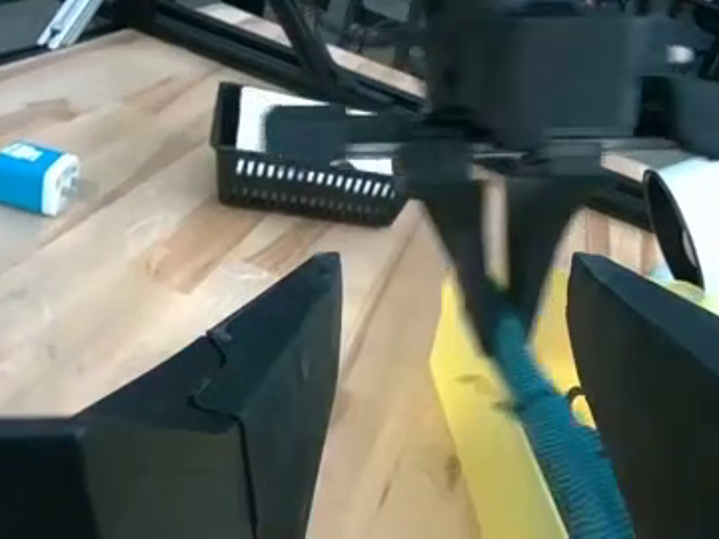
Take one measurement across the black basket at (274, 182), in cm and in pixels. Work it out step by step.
True size ≈ 13.1 cm
Edges: (213, 132), (369, 225)
Size in pixels = √((369 − 213)² + (225 − 132)²) = 182 px
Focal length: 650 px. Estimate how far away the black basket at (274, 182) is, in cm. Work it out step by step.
Distance = focal length × true size ÷ size in pixels = 650 × 13.1 ÷ 182 = 46.8 cm
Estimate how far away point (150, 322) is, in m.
0.349
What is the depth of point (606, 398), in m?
0.090
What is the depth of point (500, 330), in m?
0.249
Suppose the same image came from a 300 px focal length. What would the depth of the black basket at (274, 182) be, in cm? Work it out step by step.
Distance = focal length × true size ÷ size in pixels = 300 × 13.1 ÷ 182 = 21.6 cm
